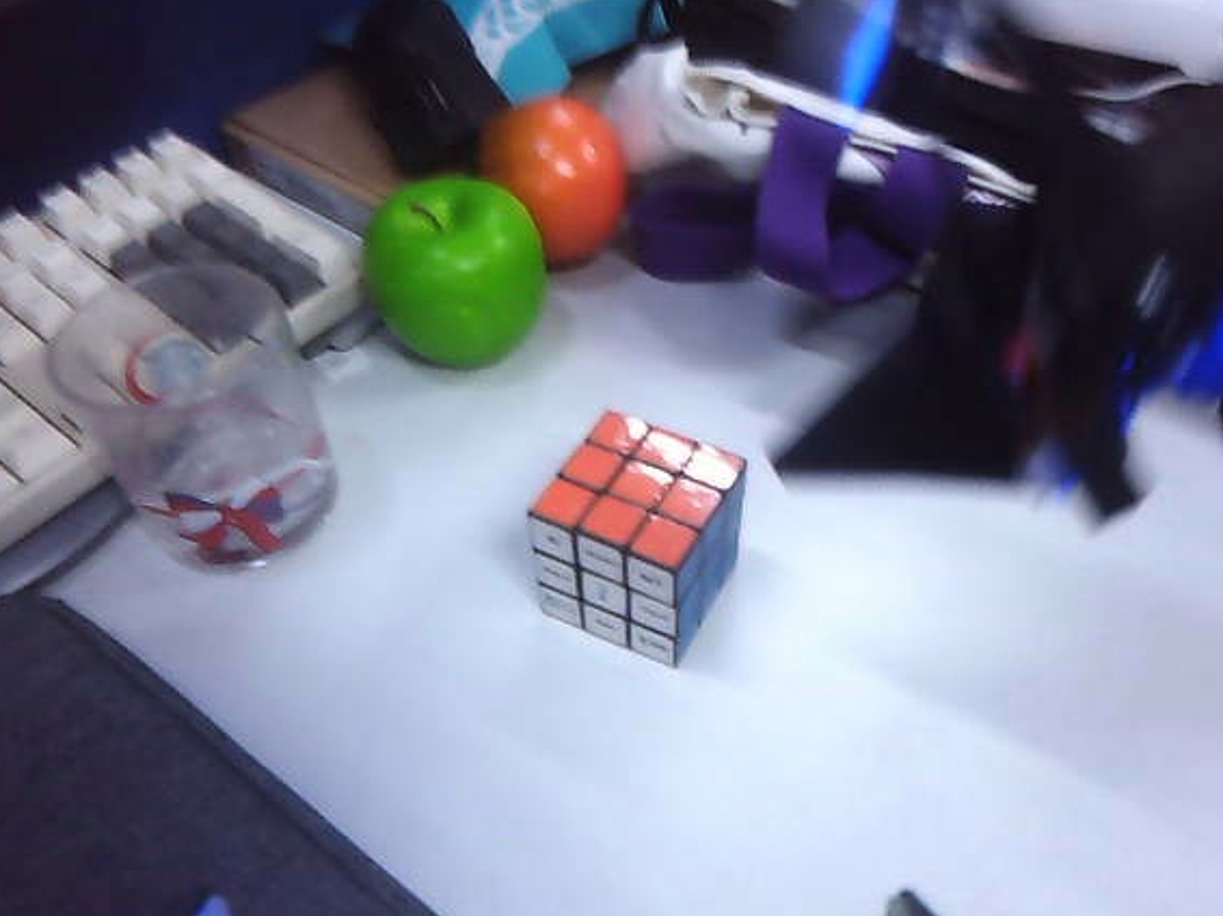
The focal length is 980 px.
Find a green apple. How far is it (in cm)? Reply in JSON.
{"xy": [452, 247], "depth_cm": 42.0}
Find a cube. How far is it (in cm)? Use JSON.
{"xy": [636, 519], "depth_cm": 32.8}
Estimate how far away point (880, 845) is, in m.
0.31
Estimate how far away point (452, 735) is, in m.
0.34
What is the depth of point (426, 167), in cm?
51.4
